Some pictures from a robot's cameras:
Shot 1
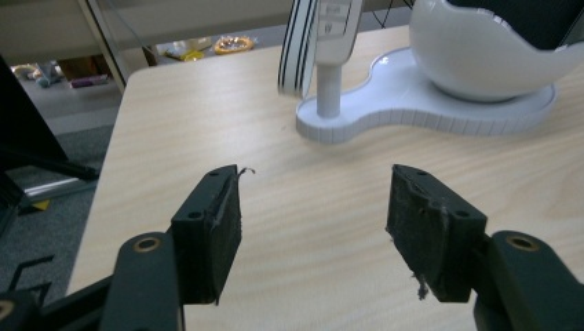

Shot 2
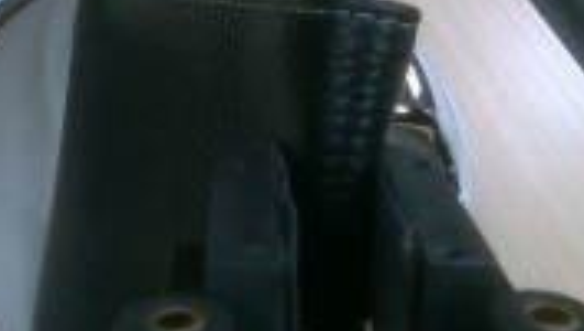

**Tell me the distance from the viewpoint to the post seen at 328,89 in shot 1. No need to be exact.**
The post seen at 328,89 in shot 1 sits 10 inches from the camera.

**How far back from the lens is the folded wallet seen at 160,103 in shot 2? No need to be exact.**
The depth of the folded wallet seen at 160,103 in shot 2 is 5 inches.

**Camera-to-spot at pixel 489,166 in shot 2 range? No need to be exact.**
The distance from the camera to the spot at pixel 489,166 in shot 2 is 12 inches.

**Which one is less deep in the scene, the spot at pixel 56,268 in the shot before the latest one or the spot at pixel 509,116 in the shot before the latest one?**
The nearer to the camera, of the spot at pixel 56,268 in the shot before the latest one and the spot at pixel 509,116 in the shot before the latest one, is the spot at pixel 509,116 in the shot before the latest one.

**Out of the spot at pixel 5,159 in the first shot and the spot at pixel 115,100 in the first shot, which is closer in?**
Of the spot at pixel 5,159 in the first shot and the spot at pixel 115,100 in the first shot, the one in front from the camera's view is the spot at pixel 5,159 in the first shot.

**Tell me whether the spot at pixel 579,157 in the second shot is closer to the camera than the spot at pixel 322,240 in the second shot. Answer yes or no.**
no

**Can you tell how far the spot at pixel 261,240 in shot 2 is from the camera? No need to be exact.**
The spot at pixel 261,240 in shot 2 sits 3 inches from the camera.

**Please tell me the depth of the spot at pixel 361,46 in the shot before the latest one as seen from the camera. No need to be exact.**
The camera depth at the spot at pixel 361,46 in the shot before the latest one is 16 inches.

